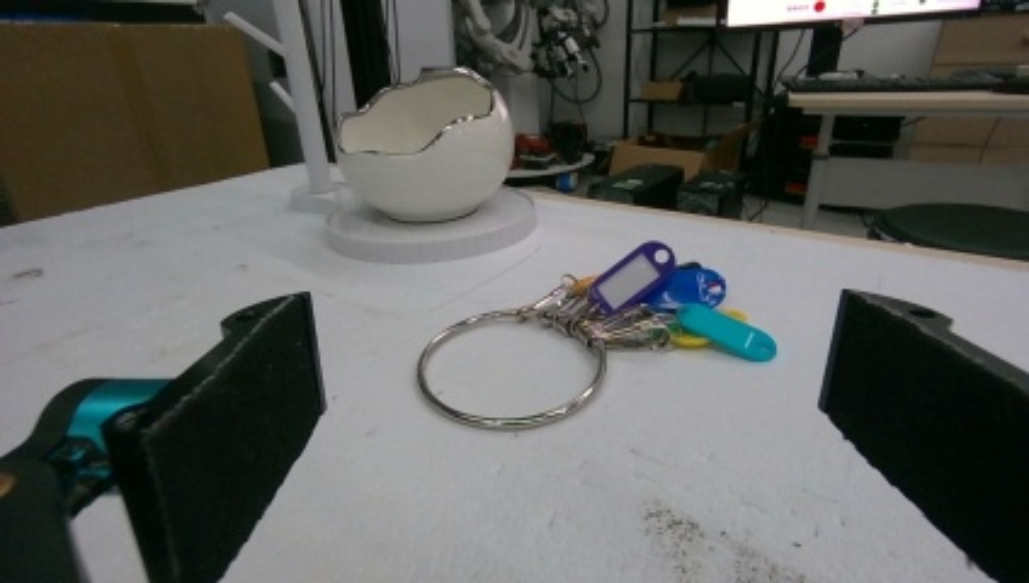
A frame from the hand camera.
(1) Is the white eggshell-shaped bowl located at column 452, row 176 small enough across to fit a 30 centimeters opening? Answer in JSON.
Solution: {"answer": true}
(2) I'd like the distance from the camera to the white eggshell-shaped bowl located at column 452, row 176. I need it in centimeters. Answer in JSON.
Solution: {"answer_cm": 36.3}
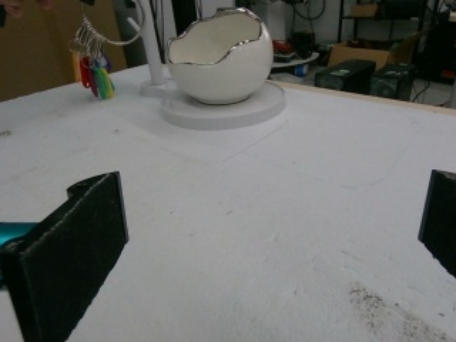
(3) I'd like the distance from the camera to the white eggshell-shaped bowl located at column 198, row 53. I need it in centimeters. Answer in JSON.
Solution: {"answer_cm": 42.7}
